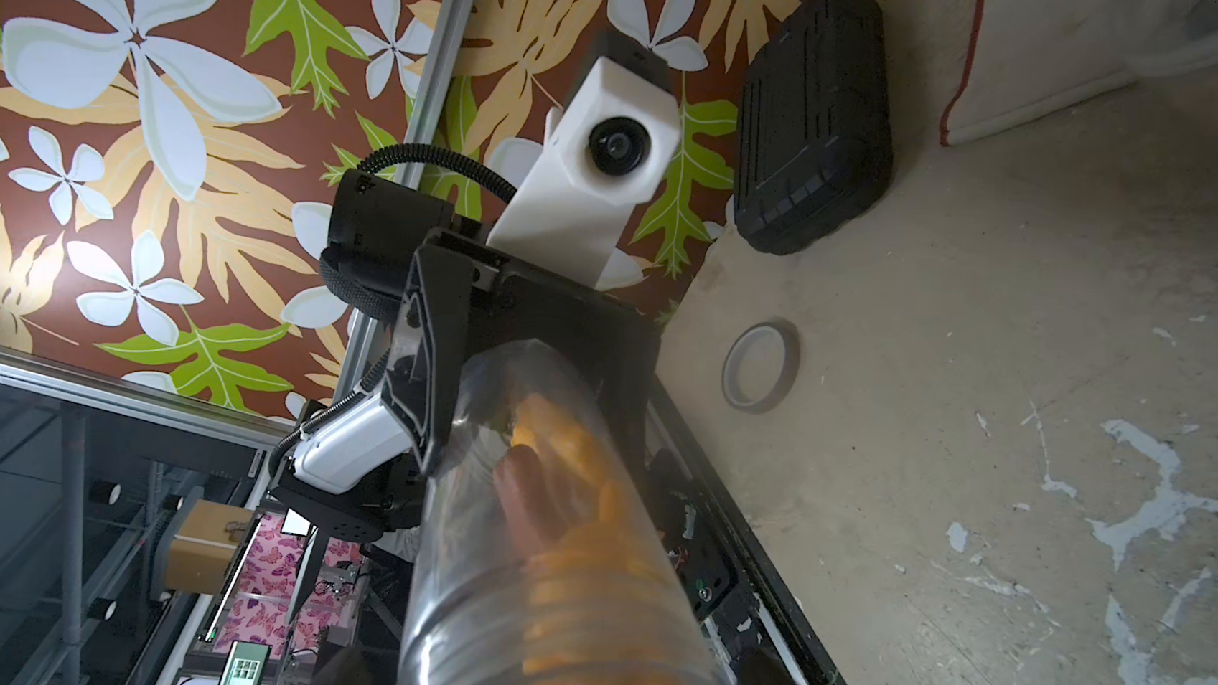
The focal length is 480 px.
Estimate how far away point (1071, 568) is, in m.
0.265
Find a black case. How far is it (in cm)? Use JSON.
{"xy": [814, 170], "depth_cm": 43.4}
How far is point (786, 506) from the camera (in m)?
0.445
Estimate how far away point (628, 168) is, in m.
0.173
